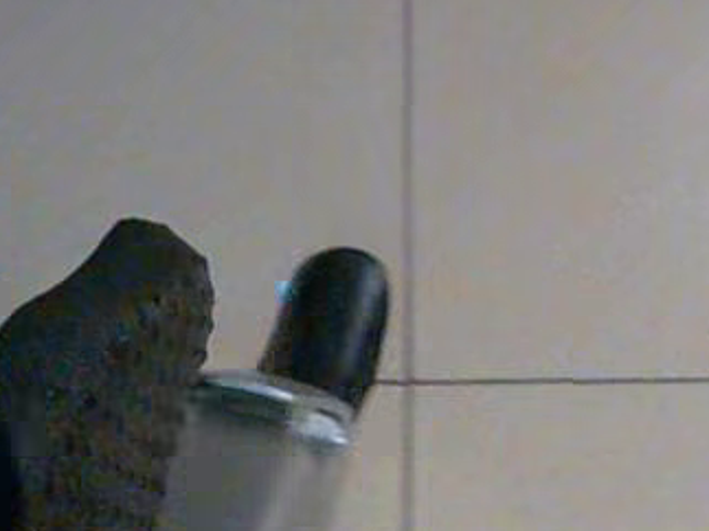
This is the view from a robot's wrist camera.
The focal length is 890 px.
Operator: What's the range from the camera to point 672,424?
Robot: Approx. 0.614m
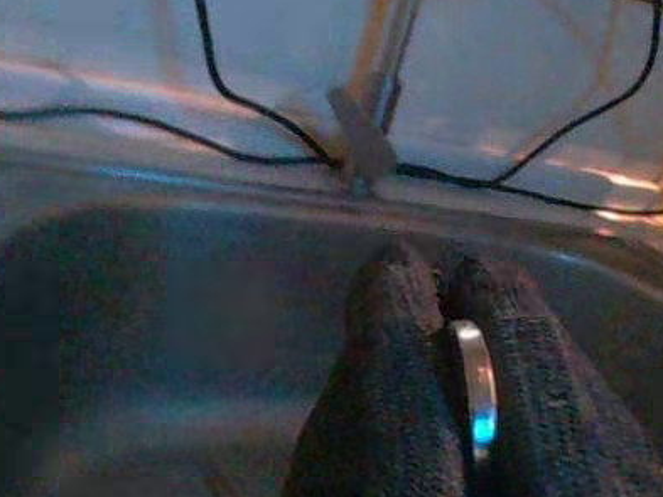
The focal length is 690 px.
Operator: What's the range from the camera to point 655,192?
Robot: Approx. 0.684m
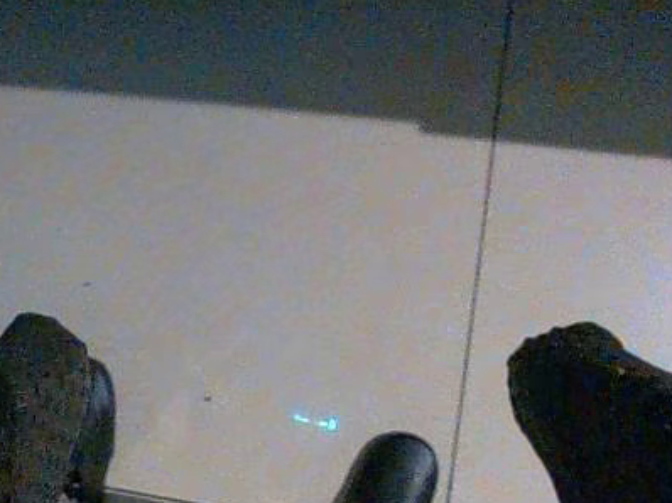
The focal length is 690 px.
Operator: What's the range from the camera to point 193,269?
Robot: Approx. 0.628m
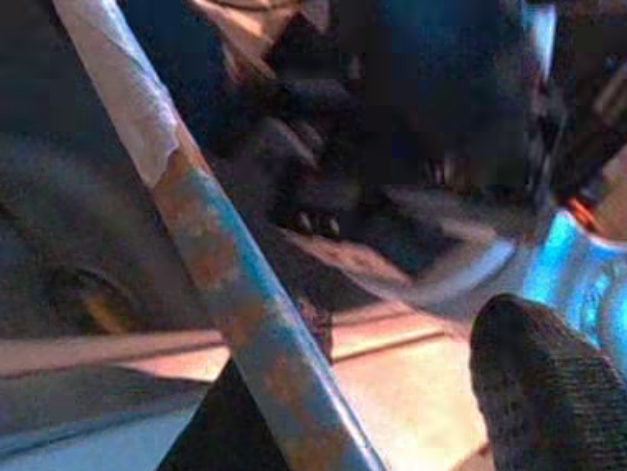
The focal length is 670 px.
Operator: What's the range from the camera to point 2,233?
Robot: Approx. 0.523m
